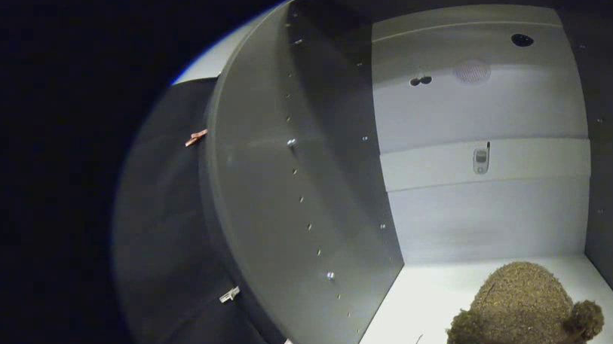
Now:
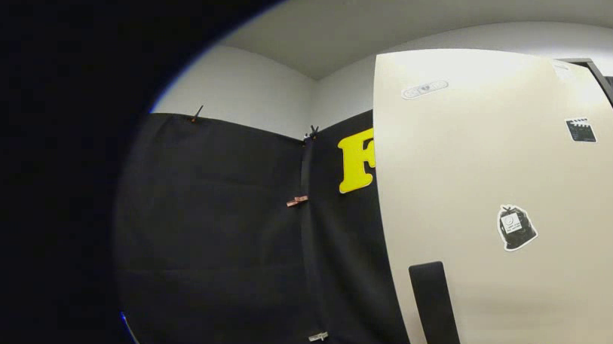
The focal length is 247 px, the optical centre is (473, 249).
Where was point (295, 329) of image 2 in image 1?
[203, 292]
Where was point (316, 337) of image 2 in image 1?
[227, 296]
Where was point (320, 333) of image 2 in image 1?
[231, 290]
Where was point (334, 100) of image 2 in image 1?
out of view
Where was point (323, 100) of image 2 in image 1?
out of view
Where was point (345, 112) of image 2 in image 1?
out of view
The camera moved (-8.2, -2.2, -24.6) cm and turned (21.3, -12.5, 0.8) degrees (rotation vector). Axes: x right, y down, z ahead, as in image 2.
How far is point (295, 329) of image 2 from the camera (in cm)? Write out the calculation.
Match in image 1: (203, 292)
Lens distortion: too large to triangulate
Depth by eye ~ 73.0 cm
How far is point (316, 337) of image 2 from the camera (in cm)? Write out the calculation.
Match in image 1: (227, 296)
Lens distortion: too large to triangulate
Depth by eye ~ 80.6 cm
